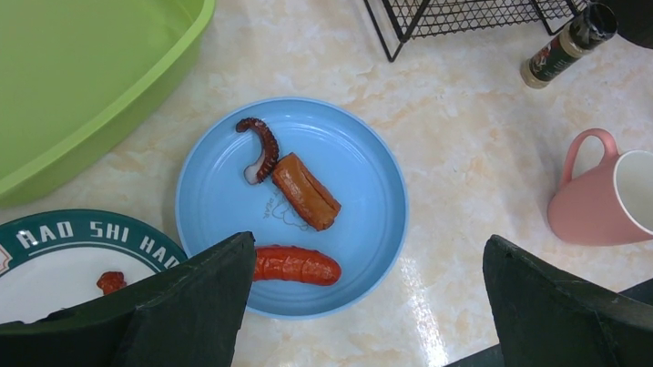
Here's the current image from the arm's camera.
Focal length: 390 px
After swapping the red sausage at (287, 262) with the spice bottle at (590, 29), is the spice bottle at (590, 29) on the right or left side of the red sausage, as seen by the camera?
Left

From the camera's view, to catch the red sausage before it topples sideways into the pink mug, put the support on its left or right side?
Right

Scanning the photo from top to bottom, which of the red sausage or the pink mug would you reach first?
The pink mug

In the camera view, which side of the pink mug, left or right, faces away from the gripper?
Right

